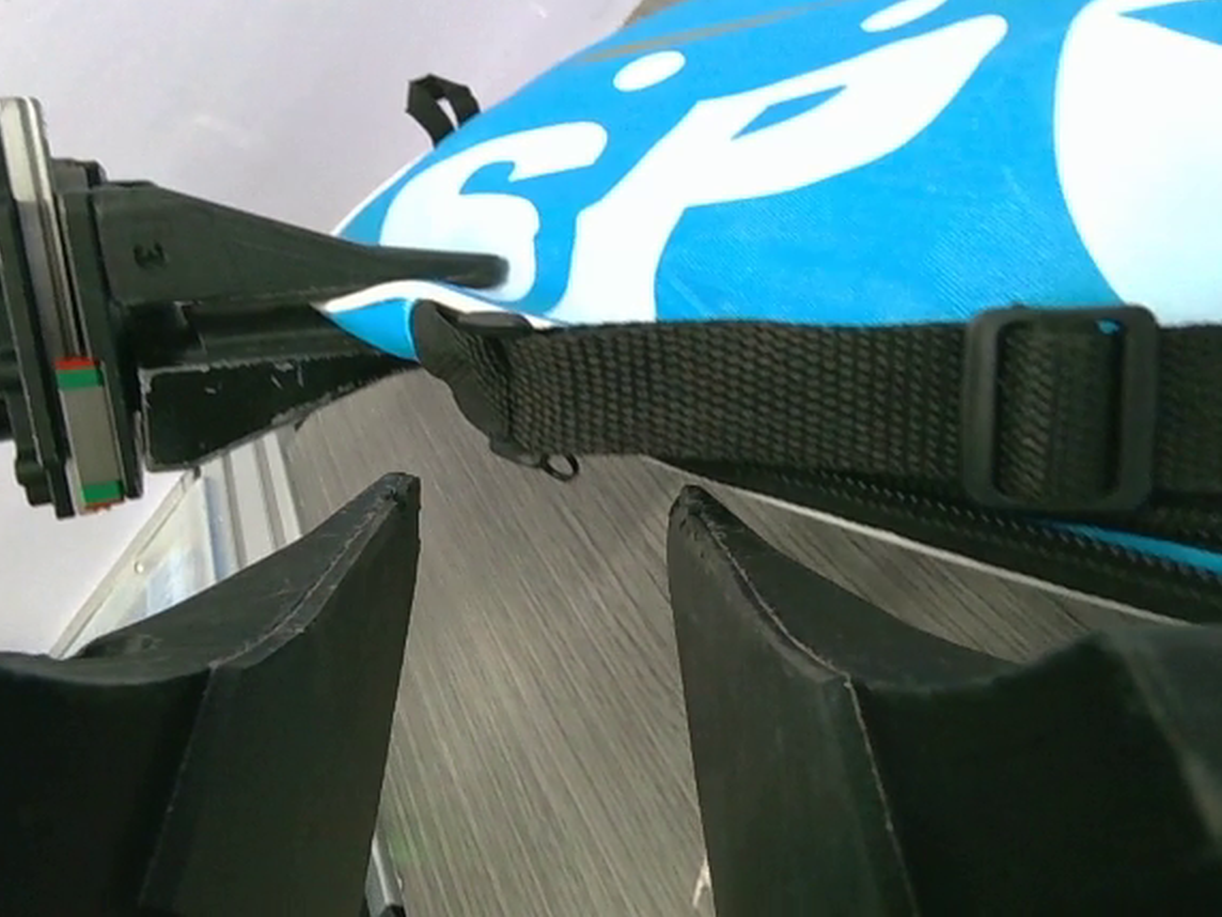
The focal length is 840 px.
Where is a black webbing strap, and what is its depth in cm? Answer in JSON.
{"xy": [430, 88], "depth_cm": 28.6}
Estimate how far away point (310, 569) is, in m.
0.10
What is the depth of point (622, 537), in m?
0.27
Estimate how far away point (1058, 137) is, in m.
0.11
